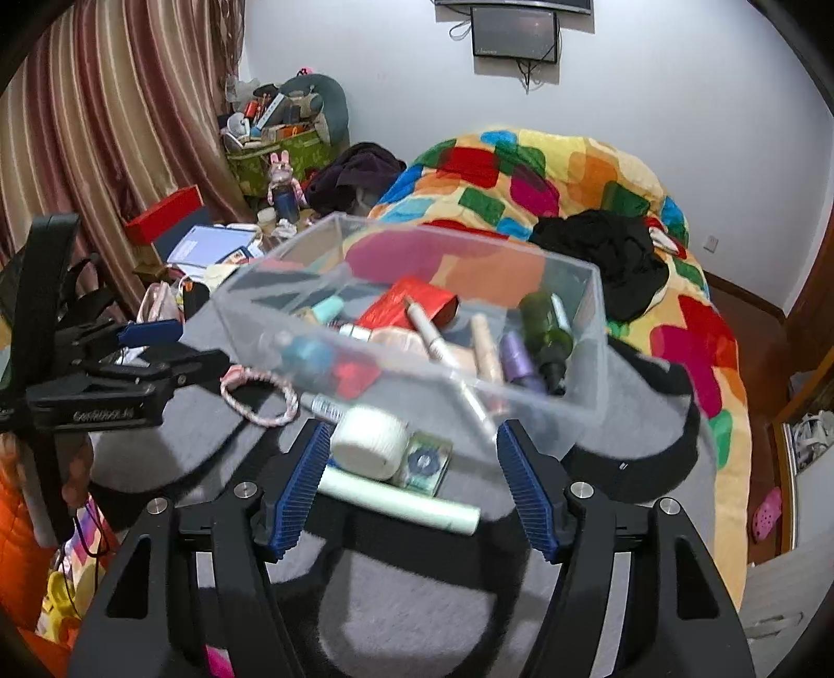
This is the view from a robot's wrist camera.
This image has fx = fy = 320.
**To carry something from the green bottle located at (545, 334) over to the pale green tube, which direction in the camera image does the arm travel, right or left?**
Left

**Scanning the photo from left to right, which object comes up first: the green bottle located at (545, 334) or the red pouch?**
The red pouch

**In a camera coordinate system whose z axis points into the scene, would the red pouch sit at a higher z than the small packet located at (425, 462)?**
Yes

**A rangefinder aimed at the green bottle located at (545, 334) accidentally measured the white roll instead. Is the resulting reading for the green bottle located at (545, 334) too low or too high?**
Too low

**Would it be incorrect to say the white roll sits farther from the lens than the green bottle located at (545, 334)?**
Yes

